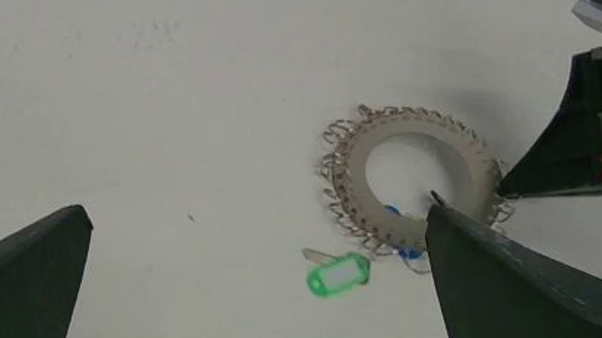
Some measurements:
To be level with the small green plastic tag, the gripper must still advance 11.8cm.
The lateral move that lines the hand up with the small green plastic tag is 6.2cm right.
